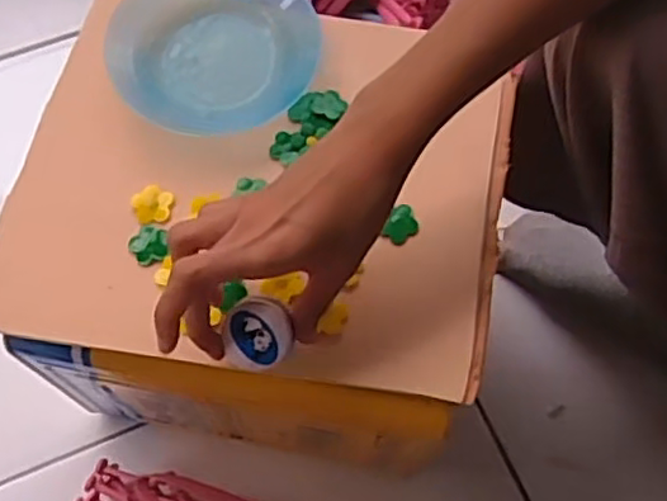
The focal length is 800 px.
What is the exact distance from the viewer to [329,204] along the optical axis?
14.67 inches

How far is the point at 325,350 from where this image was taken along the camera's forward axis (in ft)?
1.452

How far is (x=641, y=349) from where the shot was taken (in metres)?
0.684

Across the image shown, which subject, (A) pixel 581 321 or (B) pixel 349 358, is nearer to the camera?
(B) pixel 349 358

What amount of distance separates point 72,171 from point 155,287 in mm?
93

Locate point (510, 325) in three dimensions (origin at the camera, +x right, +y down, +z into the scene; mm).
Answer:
(151, 63, 685)

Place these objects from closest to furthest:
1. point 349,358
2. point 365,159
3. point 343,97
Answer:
1. point 365,159
2. point 349,358
3. point 343,97

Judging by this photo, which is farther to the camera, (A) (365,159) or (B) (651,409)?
(B) (651,409)

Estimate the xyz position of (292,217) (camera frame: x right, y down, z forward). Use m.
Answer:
(-0.019, -0.016, 0.375)

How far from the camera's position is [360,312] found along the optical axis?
0.449 m

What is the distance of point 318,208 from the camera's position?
14.67 inches

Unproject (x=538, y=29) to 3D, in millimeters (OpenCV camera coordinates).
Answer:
(95, -102, 365)

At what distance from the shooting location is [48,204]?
46.7cm

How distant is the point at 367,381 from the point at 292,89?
18.0 centimetres

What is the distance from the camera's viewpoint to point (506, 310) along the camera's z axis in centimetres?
69.0

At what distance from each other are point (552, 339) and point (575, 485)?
0.118 metres

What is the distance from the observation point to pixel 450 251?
45.6 cm

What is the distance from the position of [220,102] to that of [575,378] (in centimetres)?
38.6

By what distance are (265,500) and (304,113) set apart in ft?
1.051

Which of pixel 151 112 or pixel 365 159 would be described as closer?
pixel 365 159

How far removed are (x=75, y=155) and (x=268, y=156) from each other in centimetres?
11.6

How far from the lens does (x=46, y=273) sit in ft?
1.483

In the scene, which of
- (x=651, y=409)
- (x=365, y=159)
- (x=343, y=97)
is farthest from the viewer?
(x=651, y=409)
